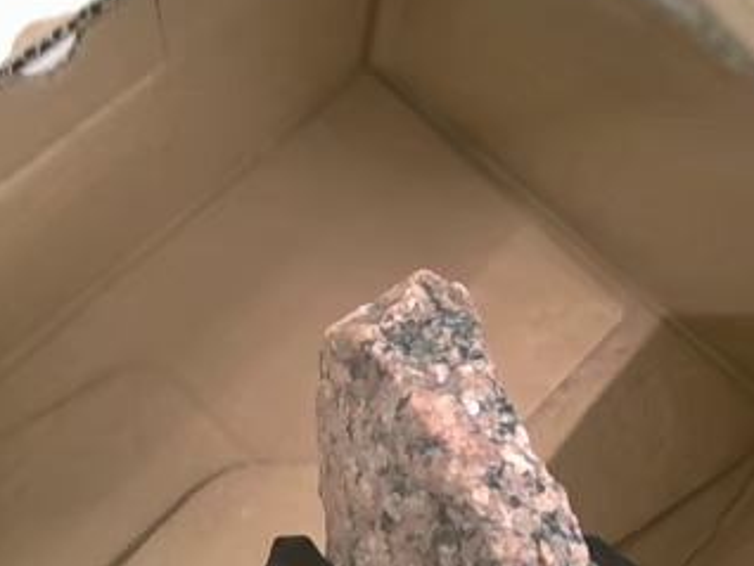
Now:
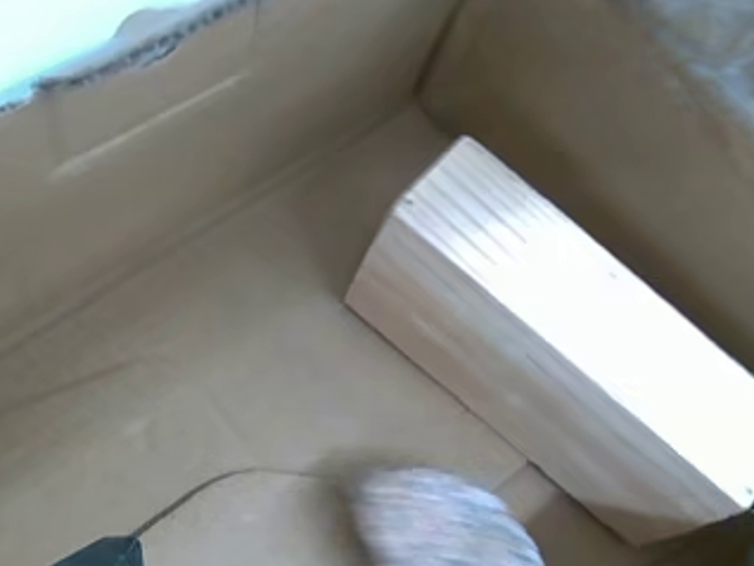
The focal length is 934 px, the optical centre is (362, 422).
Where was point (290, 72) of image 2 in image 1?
[212, 57]
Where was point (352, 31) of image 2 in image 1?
[269, 5]
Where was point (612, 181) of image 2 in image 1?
[570, 110]
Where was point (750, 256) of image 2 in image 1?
[721, 164]
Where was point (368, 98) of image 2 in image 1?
[311, 70]
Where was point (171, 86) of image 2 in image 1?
[83, 93]
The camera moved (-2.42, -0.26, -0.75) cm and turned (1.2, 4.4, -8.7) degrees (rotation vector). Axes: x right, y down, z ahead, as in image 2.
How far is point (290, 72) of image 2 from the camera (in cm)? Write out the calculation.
Match in image 1: (212, 57)
Lens distortion: small
With the camera's turn undone = (212, 57) rotated by (-1.2, -4.4, 8.7) degrees = (195, 51)
Parallax in x = 195 - 290 = -95 px
Pixels from centre = 195 - 362 = -167 px
Depth = (focal length * move right - pixels from centre * move ahead) / parallax = (934 * (-2.42) - (-167) * (-0.75)) / (-95) = (-2260.28 - 125.25) / (-95) = -2385.53 / (-95) = 25.1 cm
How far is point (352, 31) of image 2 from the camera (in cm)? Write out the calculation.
Match in image 1: (269, 5)
Lens distortion: small
With the camera's turn undone = (269, 5) rotated by (-1.2, -4.4, 8.7) degrees = (260, 10)
Parallax in x = 260 - 352 = -92 px
Pixels from centre = 260 - 362 = -102 px
Depth = (focal length * move right - pixels from centre * move ahead) / parallax = (934 * (-2.42) - (-102) * (-0.75)) / (-92) = (-2260.28 - 76.5) / (-92) = -2336.78 / (-92) = 25.4 cm
